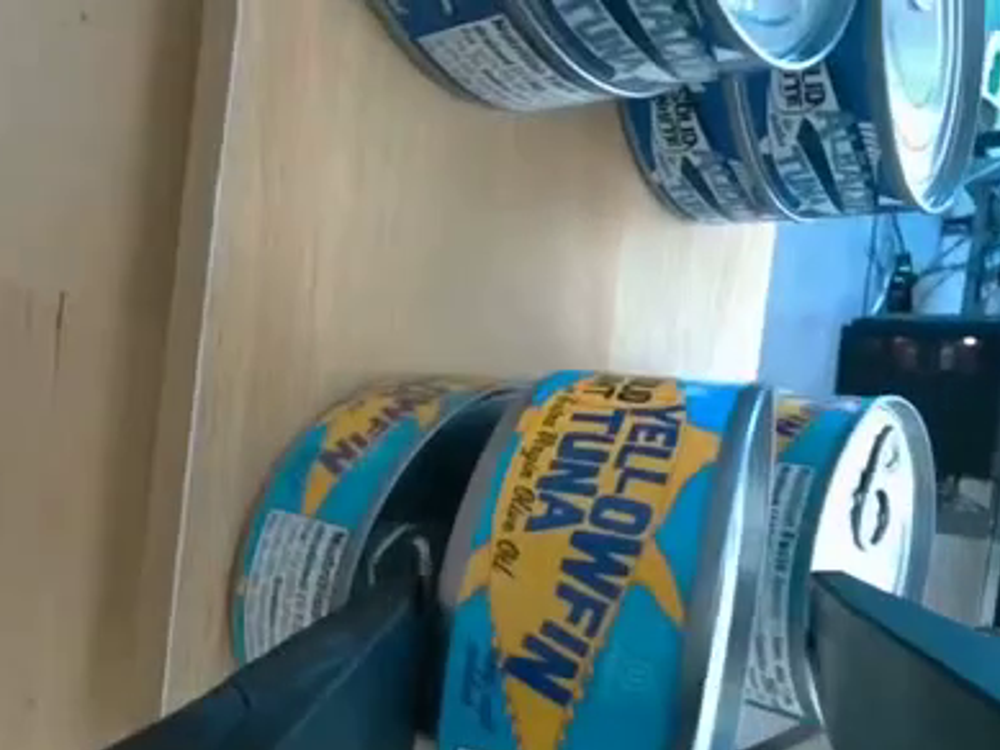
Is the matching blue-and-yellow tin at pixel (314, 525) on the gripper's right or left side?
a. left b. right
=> a. left
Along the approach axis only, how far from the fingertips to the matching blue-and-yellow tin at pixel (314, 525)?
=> 2.6 centimetres
